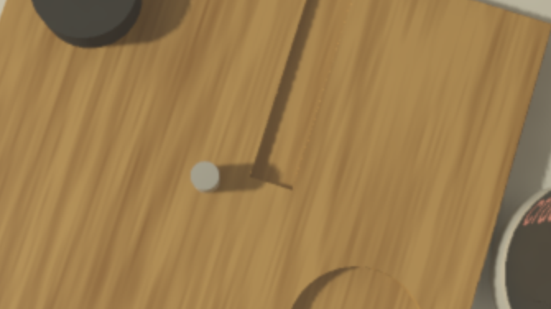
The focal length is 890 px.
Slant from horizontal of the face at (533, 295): 90°
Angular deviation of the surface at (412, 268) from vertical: 90°
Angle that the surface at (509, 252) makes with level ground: 90°
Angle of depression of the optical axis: 82°
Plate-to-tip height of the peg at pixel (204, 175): 13 mm
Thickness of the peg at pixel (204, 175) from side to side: 9 mm
